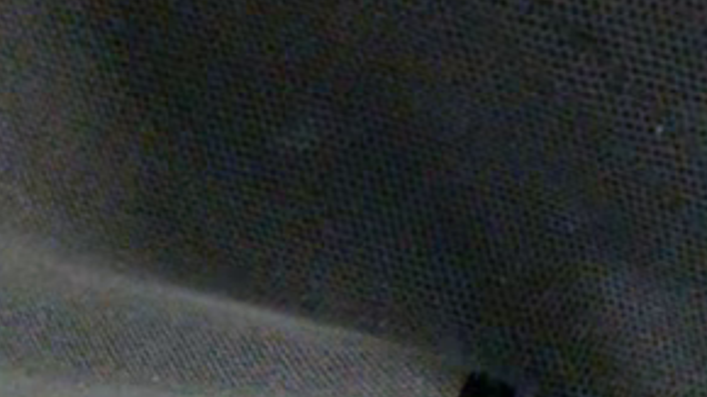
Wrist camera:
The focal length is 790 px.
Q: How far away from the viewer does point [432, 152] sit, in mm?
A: That's 86 millimetres.
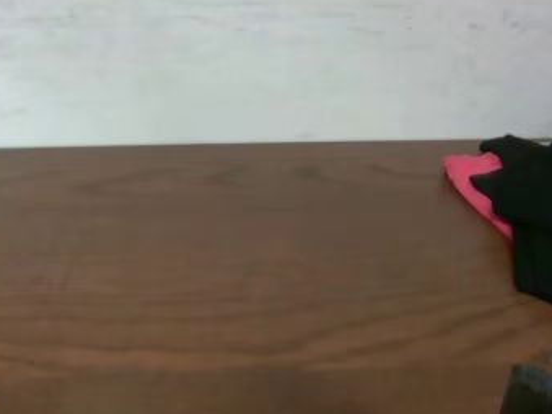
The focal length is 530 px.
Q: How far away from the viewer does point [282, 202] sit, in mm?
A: That's 491 millimetres.
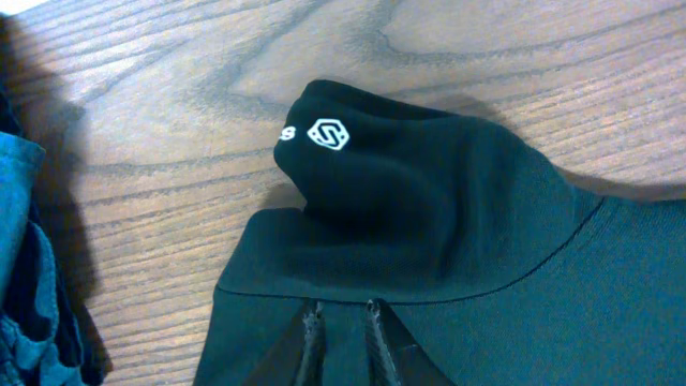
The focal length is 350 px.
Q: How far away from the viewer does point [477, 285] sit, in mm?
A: That's 152 millimetres.
